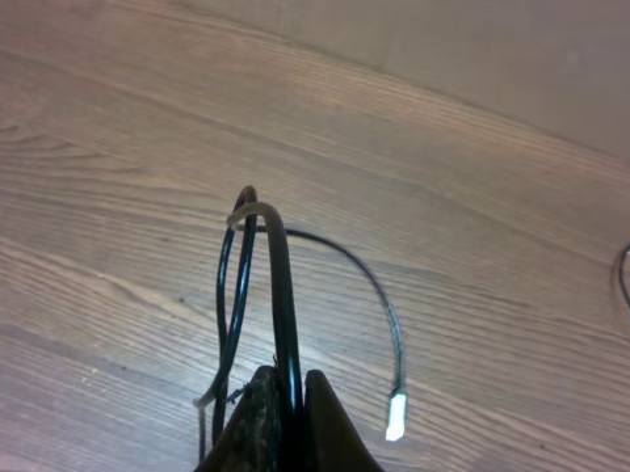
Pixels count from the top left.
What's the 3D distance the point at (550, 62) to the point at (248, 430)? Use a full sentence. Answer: The point at (248, 430) lies at a distance from the point at (550, 62) of about 561 millimetres.
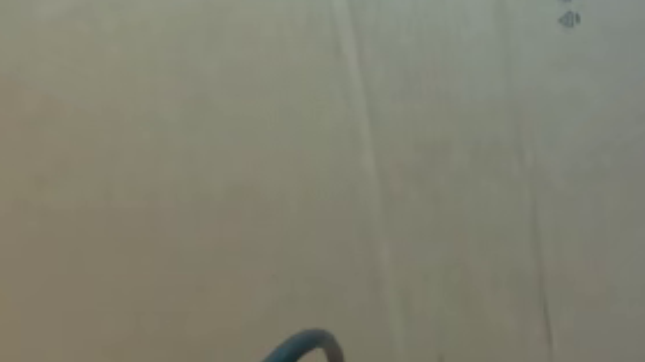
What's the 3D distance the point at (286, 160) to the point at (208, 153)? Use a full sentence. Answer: The point at (208, 153) lies at a distance from the point at (286, 160) of about 96 millimetres.
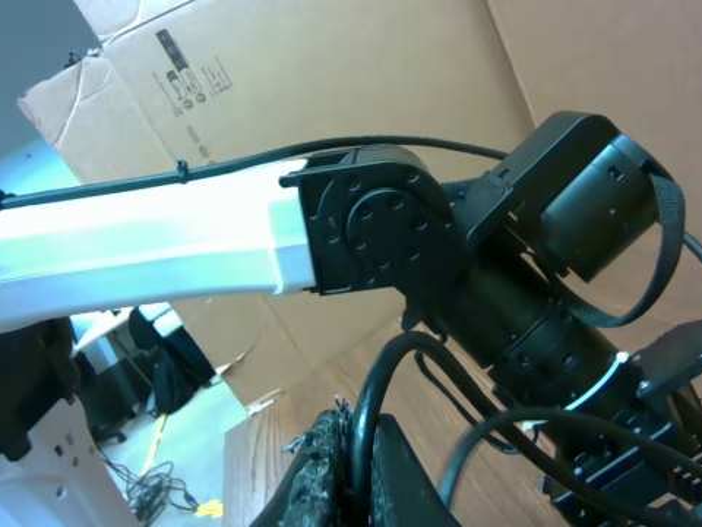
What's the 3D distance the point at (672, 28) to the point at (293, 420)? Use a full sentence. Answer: The point at (293, 420) lies at a distance from the point at (672, 28) of about 792 millimetres.
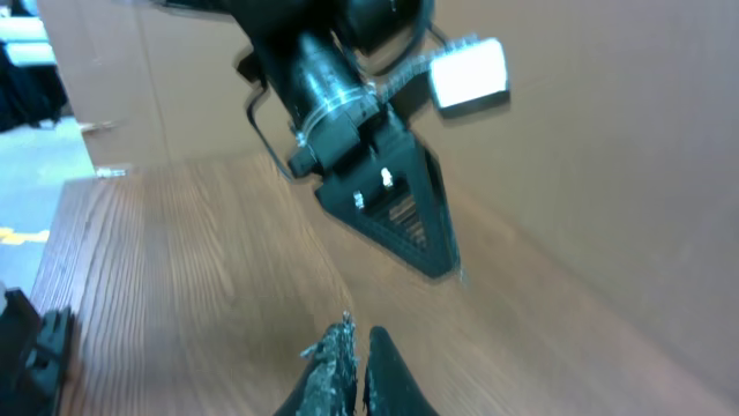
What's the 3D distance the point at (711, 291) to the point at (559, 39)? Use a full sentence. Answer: The point at (559, 39) lies at a distance from the point at (711, 291) of about 425 millimetres.
